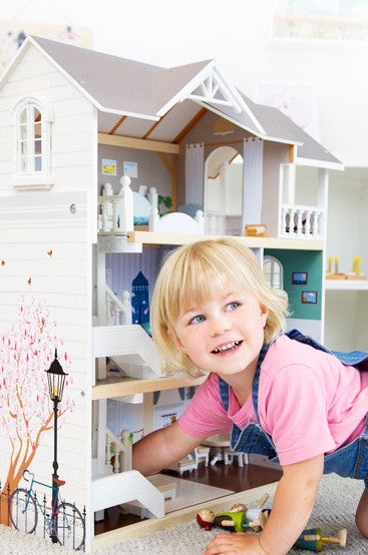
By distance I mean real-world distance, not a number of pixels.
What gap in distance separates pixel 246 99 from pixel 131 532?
911 mm

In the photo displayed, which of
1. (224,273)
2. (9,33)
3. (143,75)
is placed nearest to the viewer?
(224,273)

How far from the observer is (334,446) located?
113 centimetres

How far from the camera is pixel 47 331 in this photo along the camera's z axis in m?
1.27

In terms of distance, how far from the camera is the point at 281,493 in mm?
1120

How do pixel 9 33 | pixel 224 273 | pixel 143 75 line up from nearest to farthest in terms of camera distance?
pixel 224 273, pixel 143 75, pixel 9 33

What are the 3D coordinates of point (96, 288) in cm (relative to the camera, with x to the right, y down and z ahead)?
(-16, 2, 135)

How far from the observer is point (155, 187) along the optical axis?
1.70 meters

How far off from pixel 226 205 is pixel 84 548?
86 cm

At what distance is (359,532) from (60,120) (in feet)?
2.85

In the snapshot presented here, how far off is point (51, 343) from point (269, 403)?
374 millimetres

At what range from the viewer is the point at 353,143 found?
9.42 feet

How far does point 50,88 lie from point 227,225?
620mm

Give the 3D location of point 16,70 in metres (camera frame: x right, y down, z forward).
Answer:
(-0.29, -0.36, 1.34)

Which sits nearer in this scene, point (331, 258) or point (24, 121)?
point (24, 121)

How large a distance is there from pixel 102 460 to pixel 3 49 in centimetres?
188

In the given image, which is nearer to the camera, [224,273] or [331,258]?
[224,273]

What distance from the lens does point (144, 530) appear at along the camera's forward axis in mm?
1277

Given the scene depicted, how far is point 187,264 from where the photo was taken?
117 centimetres

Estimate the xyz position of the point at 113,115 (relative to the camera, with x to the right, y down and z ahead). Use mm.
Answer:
(-139, -320, 1501)

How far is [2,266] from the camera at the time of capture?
1.36m

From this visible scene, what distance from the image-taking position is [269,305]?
122cm
